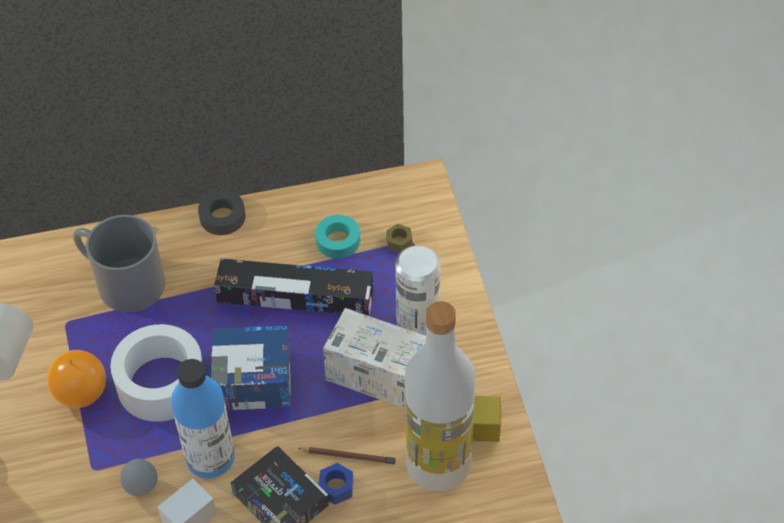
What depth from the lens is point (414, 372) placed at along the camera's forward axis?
1.571 m

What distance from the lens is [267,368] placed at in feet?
5.765

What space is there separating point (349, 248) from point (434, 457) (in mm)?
364

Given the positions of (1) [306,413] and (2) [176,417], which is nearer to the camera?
(2) [176,417]

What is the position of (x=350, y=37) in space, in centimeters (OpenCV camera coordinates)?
(-6.1, -33.3, 220.6)

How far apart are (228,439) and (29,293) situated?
0.376 m

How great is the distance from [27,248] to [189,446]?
16.73 inches

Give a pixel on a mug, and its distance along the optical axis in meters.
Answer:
[123, 251], 1.911 meters

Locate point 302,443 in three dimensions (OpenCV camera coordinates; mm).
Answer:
(-106, 215, 1759)

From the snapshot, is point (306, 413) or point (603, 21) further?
point (603, 21)

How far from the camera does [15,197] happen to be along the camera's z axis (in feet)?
7.583

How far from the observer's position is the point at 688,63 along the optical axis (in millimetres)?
3310

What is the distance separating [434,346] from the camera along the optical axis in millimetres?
1524

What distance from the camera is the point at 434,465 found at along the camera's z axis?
5.483 ft

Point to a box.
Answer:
(279, 490)

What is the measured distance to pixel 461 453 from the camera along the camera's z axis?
65.62 inches

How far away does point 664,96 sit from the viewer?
3.250 m

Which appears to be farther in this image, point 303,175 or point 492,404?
point 303,175

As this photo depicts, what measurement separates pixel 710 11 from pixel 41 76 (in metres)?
1.804
